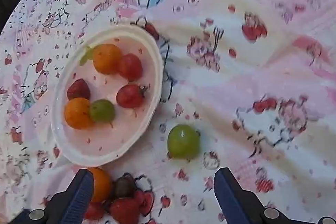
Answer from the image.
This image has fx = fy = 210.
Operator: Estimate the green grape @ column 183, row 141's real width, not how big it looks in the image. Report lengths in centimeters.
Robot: Roughly 3 cm.
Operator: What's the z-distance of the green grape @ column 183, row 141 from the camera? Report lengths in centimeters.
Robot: Roughly 19 cm.
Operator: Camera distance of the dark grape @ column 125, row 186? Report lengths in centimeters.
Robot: Roughly 23 cm.
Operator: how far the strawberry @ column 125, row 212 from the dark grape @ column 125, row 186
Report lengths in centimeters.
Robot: Roughly 3 cm.
